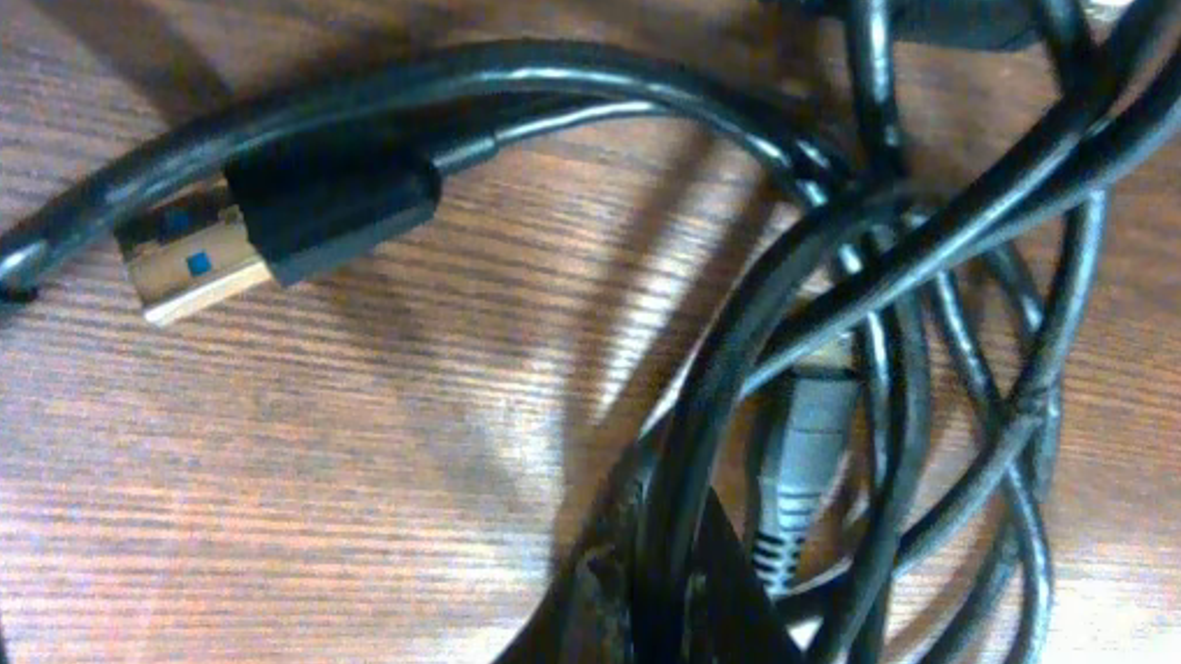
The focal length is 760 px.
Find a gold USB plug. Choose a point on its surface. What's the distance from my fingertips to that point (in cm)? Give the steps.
Where the fingertips would meet: at (664, 521), depth ≈ 9.5 cm
Gold USB plug: at (193, 263), depth ≈ 8.4 cm
Ahead = object depth − fingertip depth = 8.4 − 9.5 = -1.1 cm
Right of the fingertips ≈ -5.3 cm
Down from the fingertips ≈ -3.3 cm
Straight-line distance = √(ahead² + right² + down²) = √((-1.1)² + (-5.3)² + (-3.3)²) = 6.3 cm
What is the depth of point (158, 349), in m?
0.093
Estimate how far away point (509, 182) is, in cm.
10.0
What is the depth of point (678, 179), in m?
0.108
